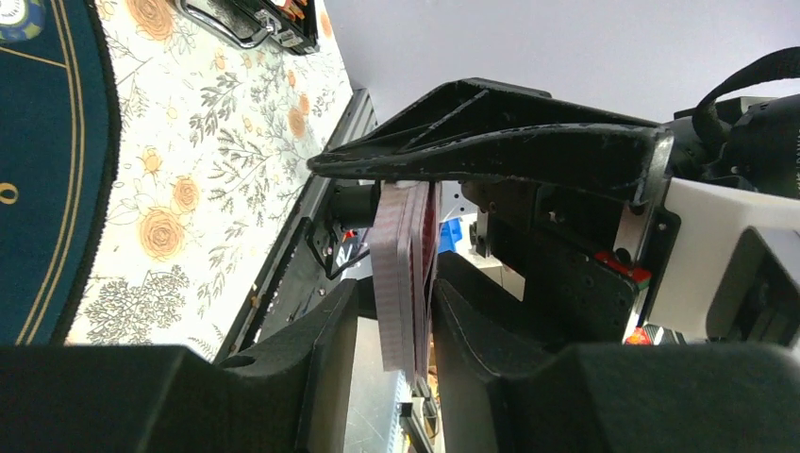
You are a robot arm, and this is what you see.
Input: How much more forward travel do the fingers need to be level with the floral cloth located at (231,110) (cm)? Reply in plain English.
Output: About 25.9 cm, forward only.
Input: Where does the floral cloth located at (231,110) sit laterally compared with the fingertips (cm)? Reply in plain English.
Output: Looks like 16.3 cm left.
